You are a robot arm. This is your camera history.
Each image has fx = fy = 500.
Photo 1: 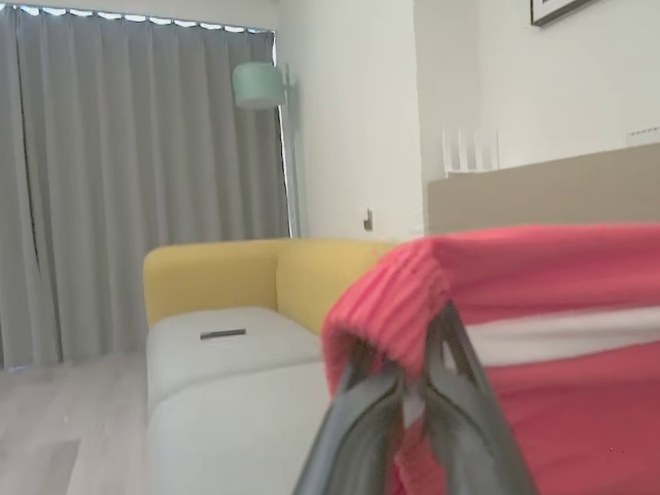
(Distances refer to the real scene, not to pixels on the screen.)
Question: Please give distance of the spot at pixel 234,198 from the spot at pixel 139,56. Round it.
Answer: About 1.0 m.

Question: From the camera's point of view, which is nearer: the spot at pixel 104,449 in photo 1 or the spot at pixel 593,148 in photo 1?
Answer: The spot at pixel 593,148 in photo 1 is closer to the camera.

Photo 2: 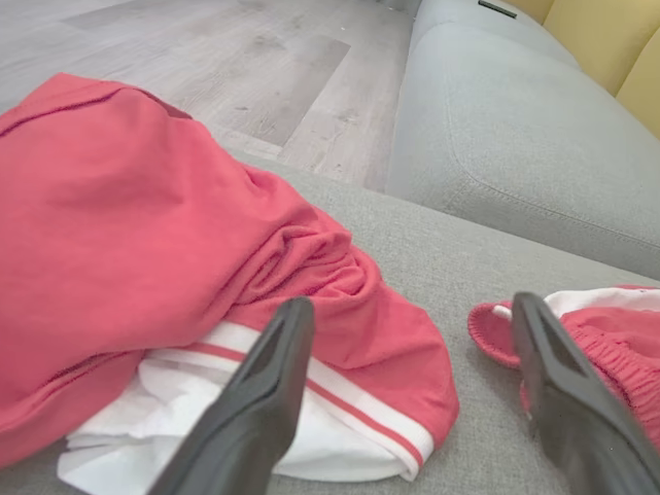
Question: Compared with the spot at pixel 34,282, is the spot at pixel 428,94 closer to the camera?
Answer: nope

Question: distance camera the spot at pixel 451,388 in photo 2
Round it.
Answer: Its depth is about 0.2 m.

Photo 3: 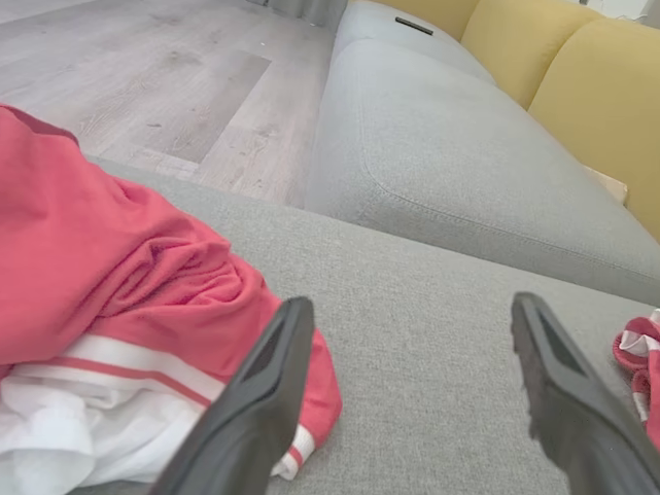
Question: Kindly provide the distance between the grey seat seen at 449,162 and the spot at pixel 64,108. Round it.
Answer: About 1.0 m.

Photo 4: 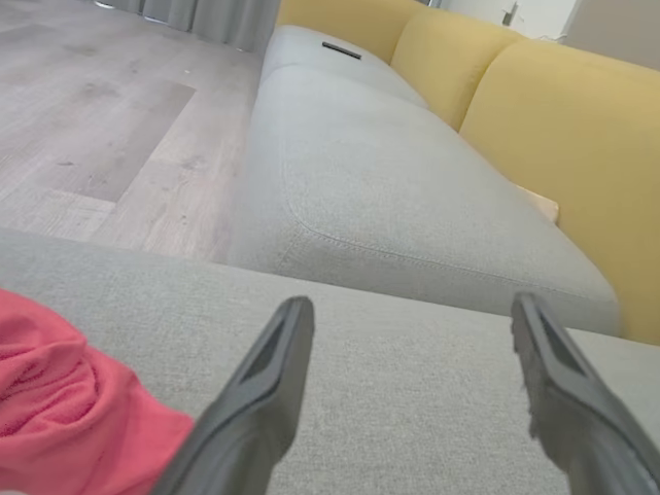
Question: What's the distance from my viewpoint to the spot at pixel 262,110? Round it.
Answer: The camera is 1.2 m from the spot at pixel 262,110.

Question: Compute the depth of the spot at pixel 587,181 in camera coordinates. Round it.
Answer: About 0.9 m.

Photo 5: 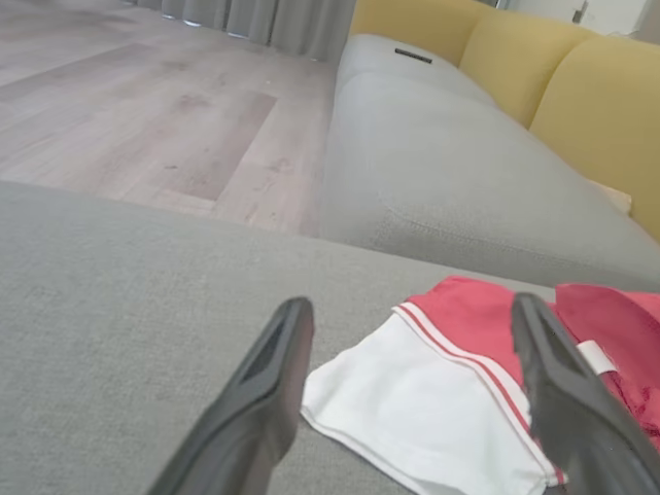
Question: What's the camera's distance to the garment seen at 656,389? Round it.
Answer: About 0.3 m from the camera.

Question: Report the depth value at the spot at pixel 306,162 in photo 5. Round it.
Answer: 1.7 m, roughly.

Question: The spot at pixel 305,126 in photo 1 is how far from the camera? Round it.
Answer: The camera is 3.1 m from the spot at pixel 305,126 in photo 1.

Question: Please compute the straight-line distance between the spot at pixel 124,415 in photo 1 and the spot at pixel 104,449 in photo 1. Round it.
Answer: I get 0.3 m.

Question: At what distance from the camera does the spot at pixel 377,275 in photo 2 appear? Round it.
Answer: Roughly 0.2 m.

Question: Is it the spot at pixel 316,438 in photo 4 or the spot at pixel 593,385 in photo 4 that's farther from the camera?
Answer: Probably the spot at pixel 316,438 in photo 4.

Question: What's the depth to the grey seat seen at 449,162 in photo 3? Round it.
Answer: The depth is 0.7 m.

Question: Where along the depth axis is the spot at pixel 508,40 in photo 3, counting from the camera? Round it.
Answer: It's 1.9 m away.

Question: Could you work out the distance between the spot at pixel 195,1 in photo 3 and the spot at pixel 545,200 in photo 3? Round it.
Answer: approx 2.6 m

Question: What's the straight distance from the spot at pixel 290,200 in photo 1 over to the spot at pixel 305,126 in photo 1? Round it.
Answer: They're about 0.6 m apart.

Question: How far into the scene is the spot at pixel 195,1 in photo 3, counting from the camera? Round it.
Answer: Estimated at 2.8 m.

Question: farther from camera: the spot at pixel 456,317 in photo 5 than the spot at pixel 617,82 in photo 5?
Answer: nope

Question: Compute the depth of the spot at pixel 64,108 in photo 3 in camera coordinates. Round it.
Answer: Depth: 1.3 m.

